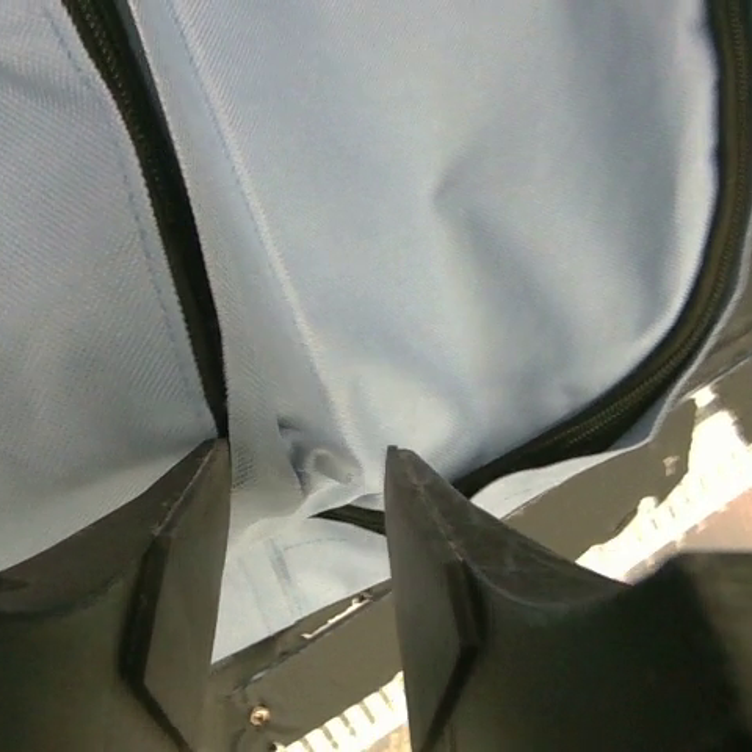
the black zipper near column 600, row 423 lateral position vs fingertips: 10.2 cm to the right
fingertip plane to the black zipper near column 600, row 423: 5.5 cm
